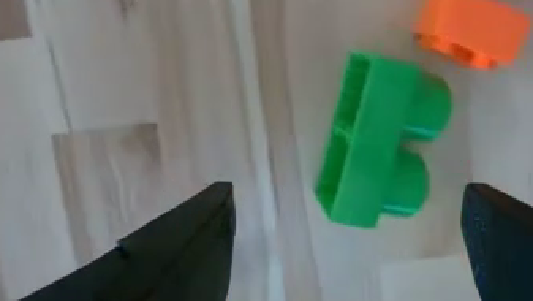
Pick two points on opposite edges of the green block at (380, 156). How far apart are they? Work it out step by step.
Real span ≈ 6.3 cm
Edges: (363, 225), (405, 61)
Span in pixels = √((405 - 363)² + (225 - 61)²) = 169 px
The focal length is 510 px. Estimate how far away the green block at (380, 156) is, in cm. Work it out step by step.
Depth = focal length × real span / span in pixels = 510 × 6.3 / 169 = 19.0 cm
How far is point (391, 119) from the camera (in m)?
0.188
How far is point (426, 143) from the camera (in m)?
0.223
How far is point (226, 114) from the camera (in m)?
0.214
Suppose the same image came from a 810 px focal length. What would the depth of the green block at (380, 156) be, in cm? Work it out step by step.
Depth = focal length × real span / span in pixels = 810 × 6.3 / 169 = 30.2 cm
